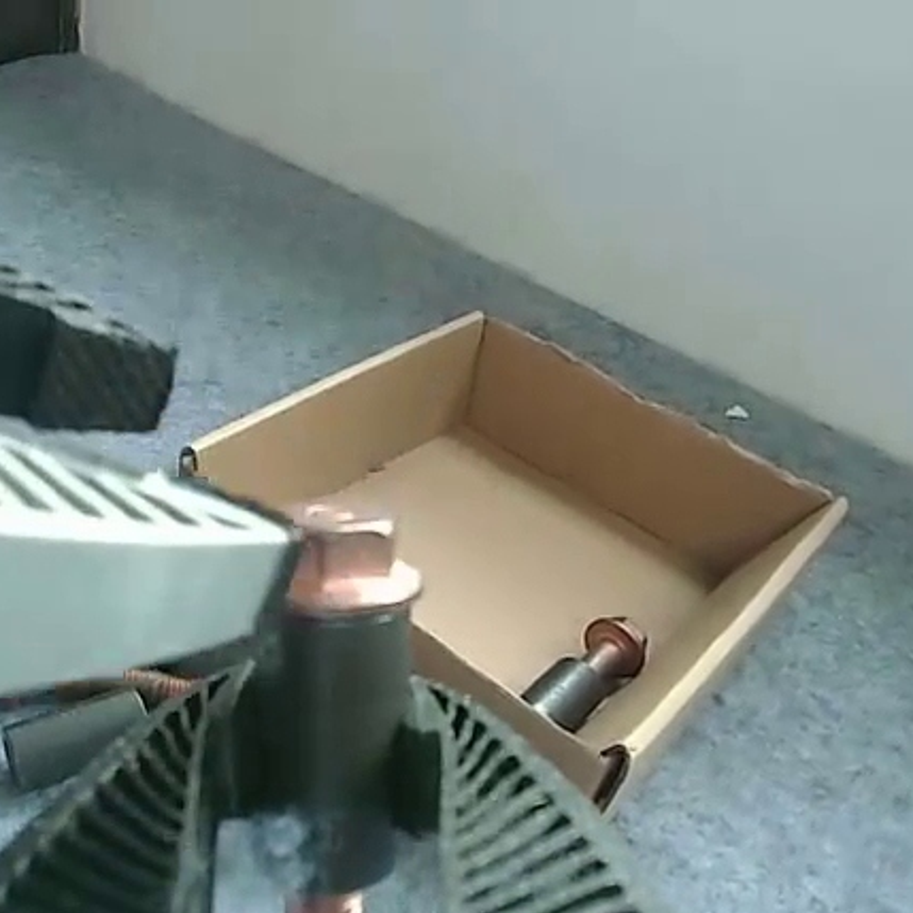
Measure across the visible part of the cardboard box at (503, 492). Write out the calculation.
True size ≈ 15.4 cm
Edges: (340, 373), (733, 660)
Size in pixels = √((733 − 340)² + (660 − 373)²) = 487 px
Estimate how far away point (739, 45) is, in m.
0.415
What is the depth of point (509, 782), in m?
0.101
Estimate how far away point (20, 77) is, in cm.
66.1
